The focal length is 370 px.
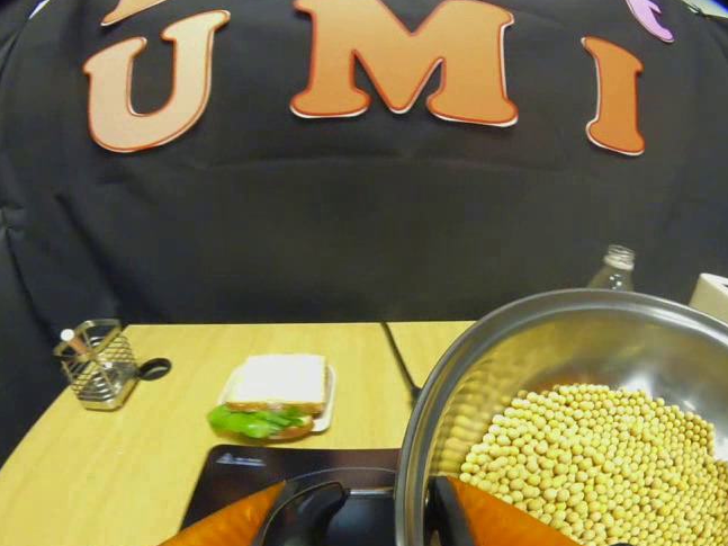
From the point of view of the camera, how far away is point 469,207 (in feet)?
1.796

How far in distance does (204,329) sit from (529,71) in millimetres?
734

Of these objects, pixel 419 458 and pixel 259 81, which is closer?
pixel 419 458

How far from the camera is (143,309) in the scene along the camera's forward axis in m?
0.646

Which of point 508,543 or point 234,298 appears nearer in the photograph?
point 508,543

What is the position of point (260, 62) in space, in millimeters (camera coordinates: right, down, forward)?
(-146, -361, 431)

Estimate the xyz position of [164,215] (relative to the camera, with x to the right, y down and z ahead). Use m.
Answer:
(-0.342, -0.124, 0.551)

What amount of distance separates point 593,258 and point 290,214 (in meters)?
0.552

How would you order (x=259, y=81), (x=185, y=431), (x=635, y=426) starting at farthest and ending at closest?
(x=259, y=81) > (x=185, y=431) > (x=635, y=426)

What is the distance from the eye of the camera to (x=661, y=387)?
180mm

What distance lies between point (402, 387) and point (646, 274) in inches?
24.10

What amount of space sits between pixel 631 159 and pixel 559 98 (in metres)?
0.193

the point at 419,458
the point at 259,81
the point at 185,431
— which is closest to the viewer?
the point at 419,458

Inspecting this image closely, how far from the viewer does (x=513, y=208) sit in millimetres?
548

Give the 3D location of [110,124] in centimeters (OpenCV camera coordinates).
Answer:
(-42.2, -31.1, 45.1)

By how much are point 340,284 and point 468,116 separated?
1.236ft

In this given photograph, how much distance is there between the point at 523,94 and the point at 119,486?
77.6cm

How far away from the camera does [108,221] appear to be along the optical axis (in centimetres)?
54.7

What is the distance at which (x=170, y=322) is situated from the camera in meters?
0.659

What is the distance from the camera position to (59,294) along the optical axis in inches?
21.92

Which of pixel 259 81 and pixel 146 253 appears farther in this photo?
pixel 146 253

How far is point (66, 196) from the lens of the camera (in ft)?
1.673

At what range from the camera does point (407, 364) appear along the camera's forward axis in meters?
0.480
